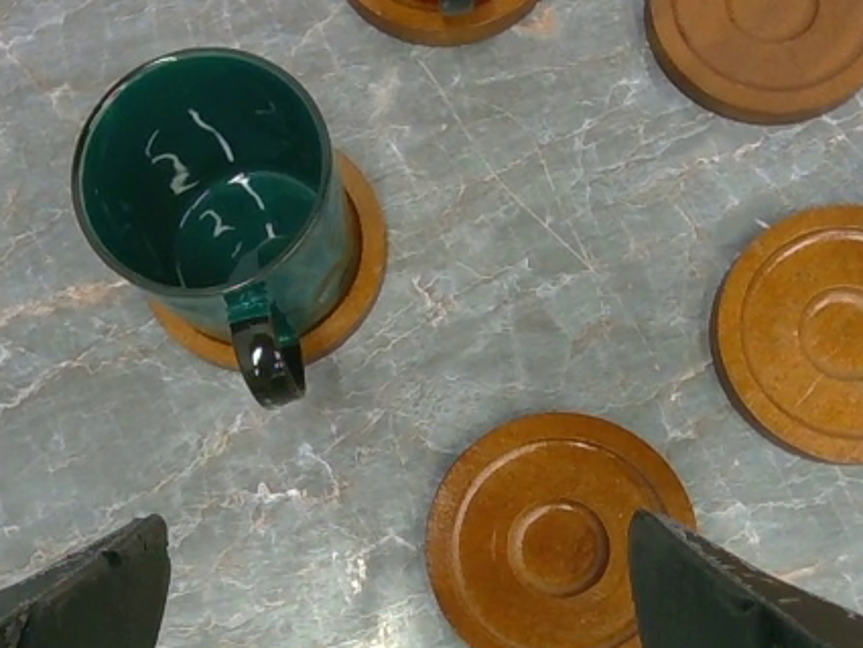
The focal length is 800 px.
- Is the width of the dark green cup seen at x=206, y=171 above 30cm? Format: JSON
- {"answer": false}
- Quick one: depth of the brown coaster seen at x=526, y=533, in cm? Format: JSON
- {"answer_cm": 32.6}
